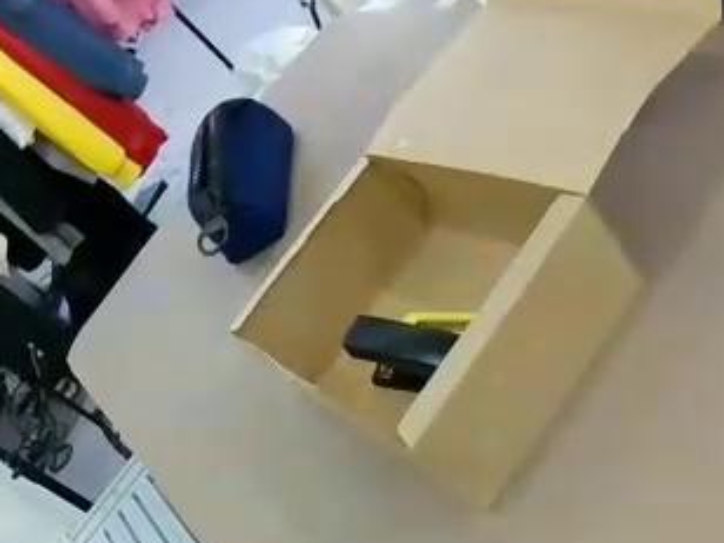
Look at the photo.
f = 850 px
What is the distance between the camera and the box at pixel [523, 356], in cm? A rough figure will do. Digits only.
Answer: 48
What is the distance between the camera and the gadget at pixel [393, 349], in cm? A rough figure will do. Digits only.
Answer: 58
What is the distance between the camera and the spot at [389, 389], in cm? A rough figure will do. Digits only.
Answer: 62
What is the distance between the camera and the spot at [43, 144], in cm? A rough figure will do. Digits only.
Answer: 193
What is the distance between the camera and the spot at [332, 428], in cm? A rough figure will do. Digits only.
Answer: 64
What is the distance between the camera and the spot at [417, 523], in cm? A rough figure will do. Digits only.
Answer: 53
